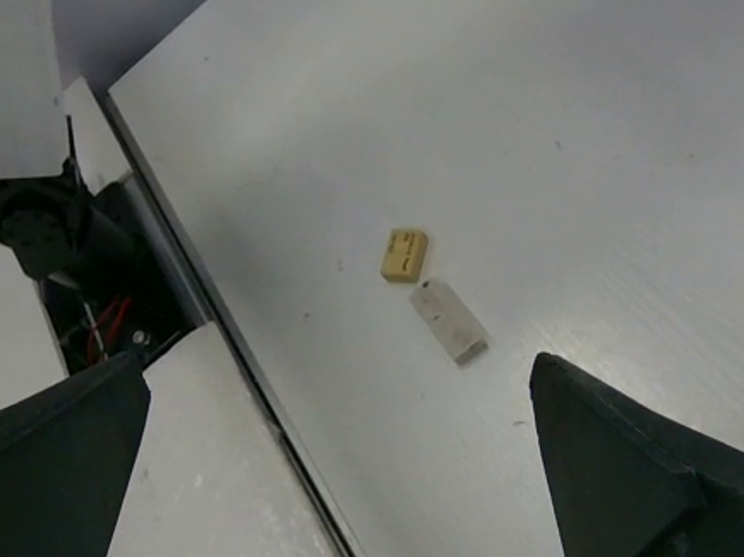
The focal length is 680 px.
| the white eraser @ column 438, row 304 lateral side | Right. |
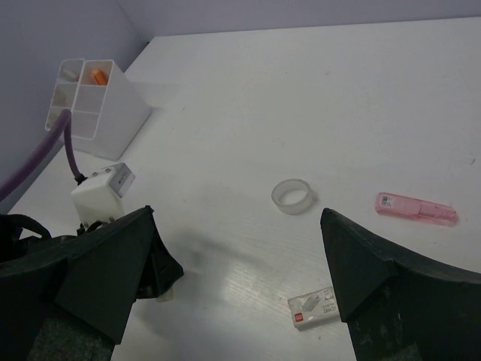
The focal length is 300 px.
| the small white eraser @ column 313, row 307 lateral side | Right. |
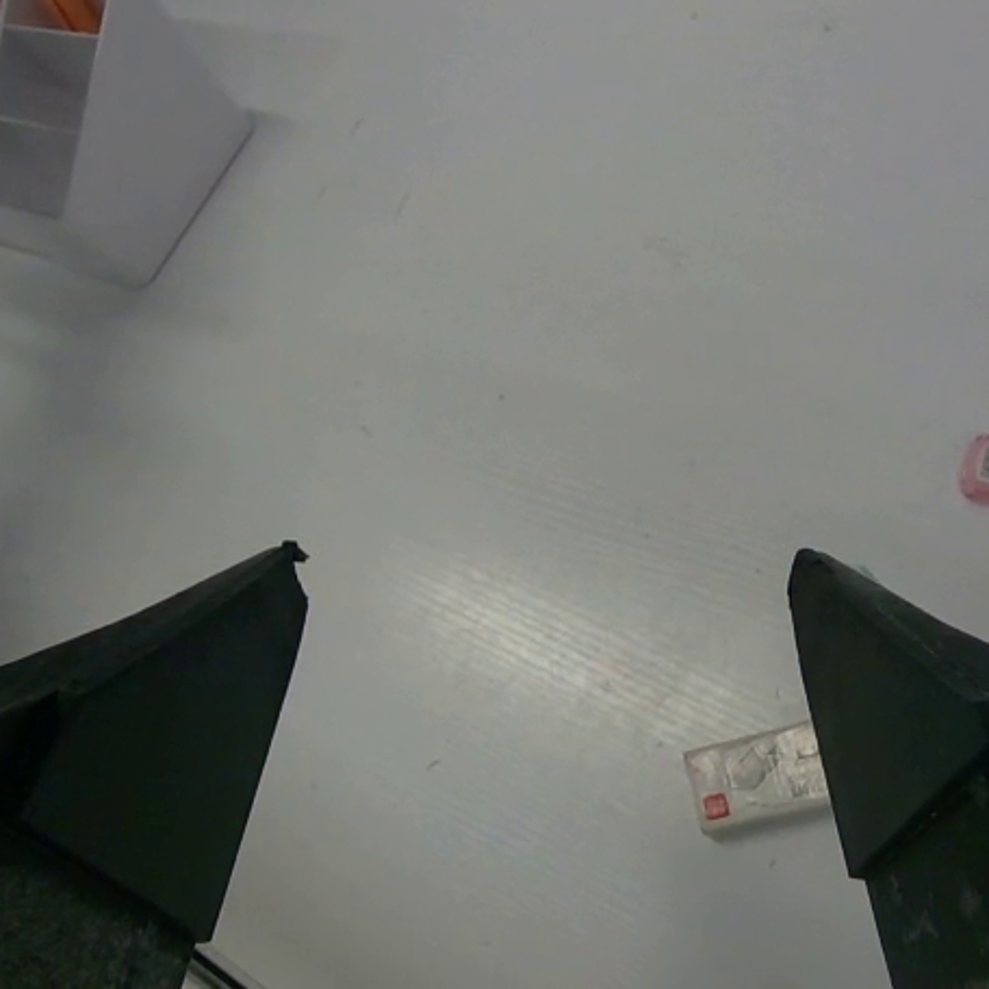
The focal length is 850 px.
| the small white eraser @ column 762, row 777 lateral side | Right. |
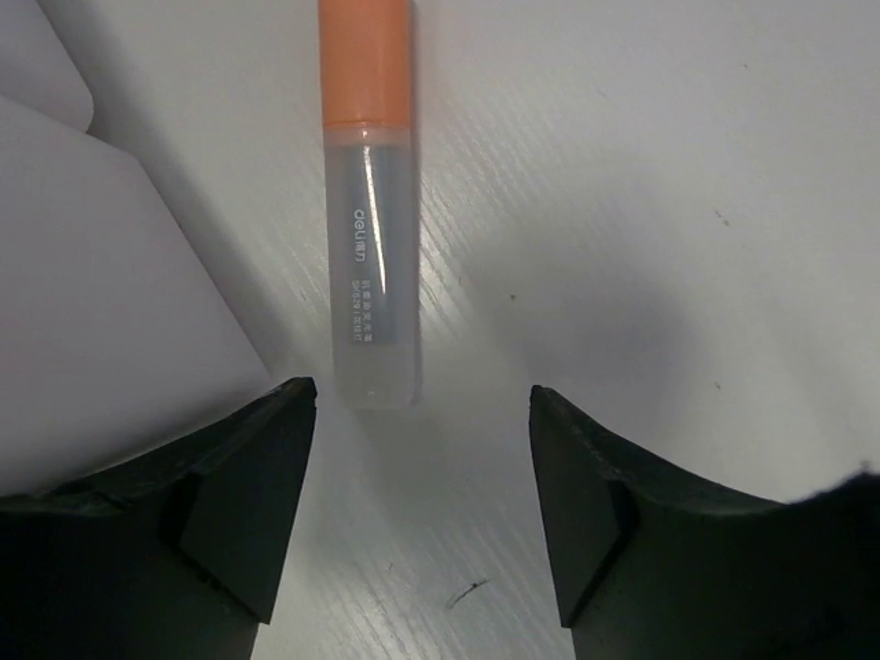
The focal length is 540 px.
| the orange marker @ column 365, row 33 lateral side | Left. |
